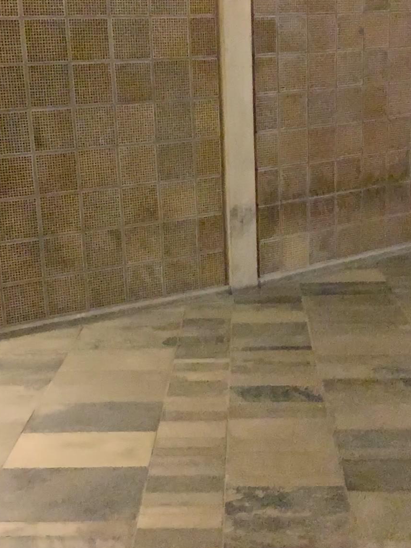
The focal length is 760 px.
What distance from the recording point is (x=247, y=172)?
4940 millimetres

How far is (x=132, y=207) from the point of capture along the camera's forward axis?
4725mm

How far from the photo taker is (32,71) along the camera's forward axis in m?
4.24

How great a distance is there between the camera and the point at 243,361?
4.08m

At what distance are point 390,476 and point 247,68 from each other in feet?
9.20

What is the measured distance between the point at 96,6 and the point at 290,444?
2669 millimetres

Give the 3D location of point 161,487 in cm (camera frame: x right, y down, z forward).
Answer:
(-17, 81, 298)

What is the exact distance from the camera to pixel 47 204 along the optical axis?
176 inches

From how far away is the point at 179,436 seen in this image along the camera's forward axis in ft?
11.0

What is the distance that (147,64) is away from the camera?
4.51 metres

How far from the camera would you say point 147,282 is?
492 cm

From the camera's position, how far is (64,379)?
3942mm

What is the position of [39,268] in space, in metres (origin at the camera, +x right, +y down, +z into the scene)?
(-0.99, -0.04, 4.58)

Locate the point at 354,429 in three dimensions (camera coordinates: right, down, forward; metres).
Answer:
(0.64, 0.66, 3.32)

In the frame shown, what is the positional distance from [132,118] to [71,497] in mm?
2413
